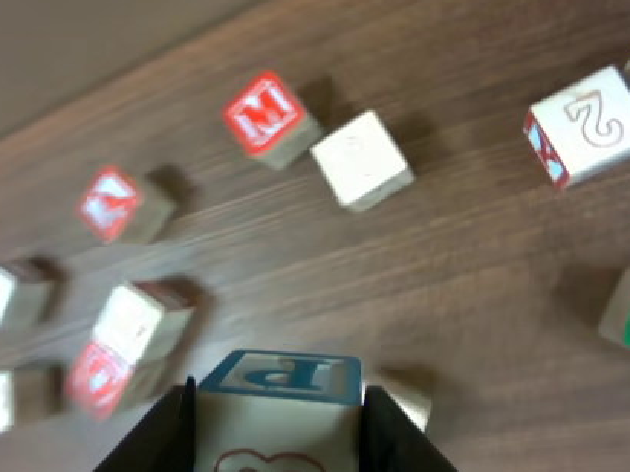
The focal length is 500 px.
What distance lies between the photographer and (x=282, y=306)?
24.7cm

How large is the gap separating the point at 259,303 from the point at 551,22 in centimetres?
18.6

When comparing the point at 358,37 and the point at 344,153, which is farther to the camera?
the point at 358,37

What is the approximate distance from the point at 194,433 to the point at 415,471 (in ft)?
0.133

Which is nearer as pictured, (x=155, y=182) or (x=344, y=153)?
(x=344, y=153)

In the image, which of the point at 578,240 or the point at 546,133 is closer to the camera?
the point at 546,133

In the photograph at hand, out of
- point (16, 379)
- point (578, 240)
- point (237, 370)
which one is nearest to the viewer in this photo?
point (237, 370)

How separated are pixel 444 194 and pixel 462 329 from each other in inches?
2.39

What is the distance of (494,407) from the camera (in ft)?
0.716

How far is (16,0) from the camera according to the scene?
0.699 feet

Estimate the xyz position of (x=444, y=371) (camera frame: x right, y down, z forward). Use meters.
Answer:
(0.057, 0.060, 0.225)

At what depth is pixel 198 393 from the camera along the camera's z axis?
3.39 inches

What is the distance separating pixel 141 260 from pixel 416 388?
16.0cm

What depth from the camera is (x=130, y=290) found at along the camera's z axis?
23.9 cm

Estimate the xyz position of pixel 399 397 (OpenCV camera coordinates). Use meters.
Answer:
(0.033, 0.064, 0.201)

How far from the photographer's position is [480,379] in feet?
0.724

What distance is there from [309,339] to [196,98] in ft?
0.471

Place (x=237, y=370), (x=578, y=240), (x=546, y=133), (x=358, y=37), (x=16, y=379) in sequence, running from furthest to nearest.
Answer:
(x=16, y=379)
(x=358, y=37)
(x=578, y=240)
(x=546, y=133)
(x=237, y=370)

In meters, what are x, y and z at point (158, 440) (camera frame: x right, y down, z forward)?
(-0.022, 0.029, 0.069)

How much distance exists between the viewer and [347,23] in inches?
9.72

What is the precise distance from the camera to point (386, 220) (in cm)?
23.7

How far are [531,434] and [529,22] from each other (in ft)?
0.584

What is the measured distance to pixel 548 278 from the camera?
216 mm
